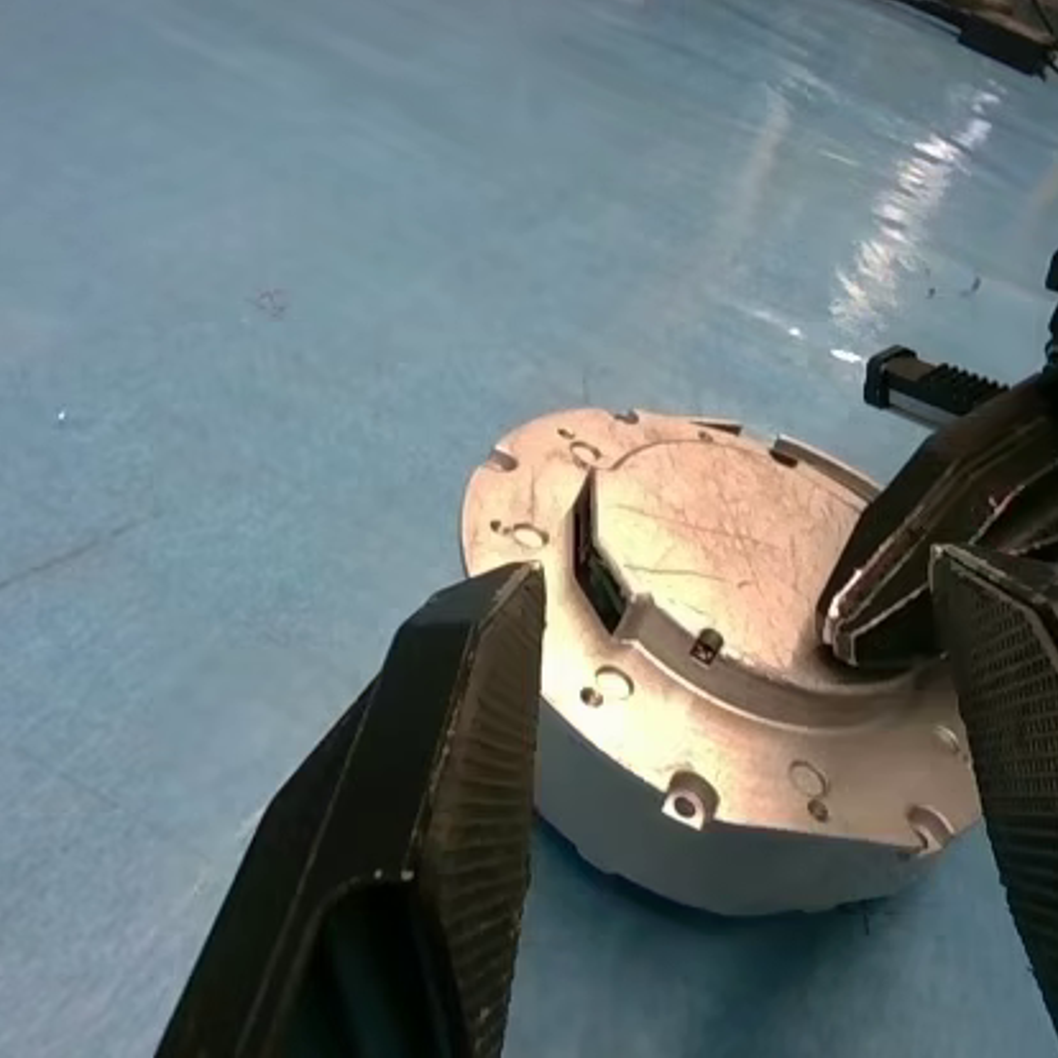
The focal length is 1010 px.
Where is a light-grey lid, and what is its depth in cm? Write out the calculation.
Pixel: (709, 530)
Endpoints: (643, 412), (793, 911)
Span in the image = sqrt((793 - 643)^2 + (911 - 412)^2) = 521 px
Real span ≈ 8.7 cm
Distance = focal length * real span / span in the image = 1010 * 8.7 / 521 = 16.9 cm
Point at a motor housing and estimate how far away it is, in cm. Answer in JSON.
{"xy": [683, 798], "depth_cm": 12.7}
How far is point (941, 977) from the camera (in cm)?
16.0
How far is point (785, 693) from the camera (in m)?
0.137
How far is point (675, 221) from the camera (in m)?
0.365
